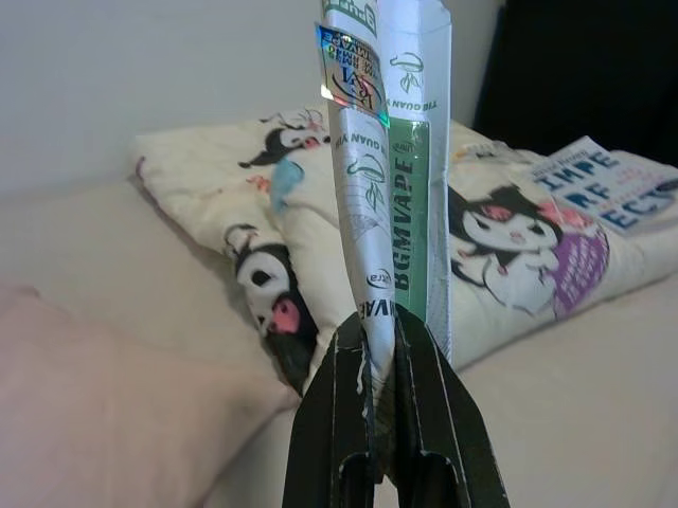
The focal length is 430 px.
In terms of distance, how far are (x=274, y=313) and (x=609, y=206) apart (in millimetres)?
477

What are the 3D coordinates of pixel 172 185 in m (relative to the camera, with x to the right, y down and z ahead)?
(-0.265, -0.104, 0.675)

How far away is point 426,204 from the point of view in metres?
0.140

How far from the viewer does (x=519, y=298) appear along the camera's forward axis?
0.439m

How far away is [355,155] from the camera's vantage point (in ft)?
0.354

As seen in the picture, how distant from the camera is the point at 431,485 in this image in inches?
2.69

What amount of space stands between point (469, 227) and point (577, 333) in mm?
184

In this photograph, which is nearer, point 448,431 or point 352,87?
point 448,431

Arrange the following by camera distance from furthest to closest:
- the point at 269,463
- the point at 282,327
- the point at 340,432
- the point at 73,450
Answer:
the point at 282,327, the point at 269,463, the point at 73,450, the point at 340,432

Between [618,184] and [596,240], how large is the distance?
17.7cm

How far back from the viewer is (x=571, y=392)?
16.95 inches

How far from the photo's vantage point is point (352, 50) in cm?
12.0

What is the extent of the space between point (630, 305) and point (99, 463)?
600mm

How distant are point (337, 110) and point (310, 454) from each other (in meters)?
0.082

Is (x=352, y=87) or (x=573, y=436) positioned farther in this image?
(x=573, y=436)

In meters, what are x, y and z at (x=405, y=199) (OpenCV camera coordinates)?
(0.020, -0.017, 0.138)

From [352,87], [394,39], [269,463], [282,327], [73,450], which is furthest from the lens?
[282,327]

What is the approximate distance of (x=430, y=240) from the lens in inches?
5.41

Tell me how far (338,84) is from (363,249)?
0.157ft

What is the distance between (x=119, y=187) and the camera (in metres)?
0.764

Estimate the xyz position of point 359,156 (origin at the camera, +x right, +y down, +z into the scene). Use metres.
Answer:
(0.004, -0.024, 0.109)

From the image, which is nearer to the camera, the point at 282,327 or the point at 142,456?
the point at 142,456

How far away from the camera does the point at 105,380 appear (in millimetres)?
279
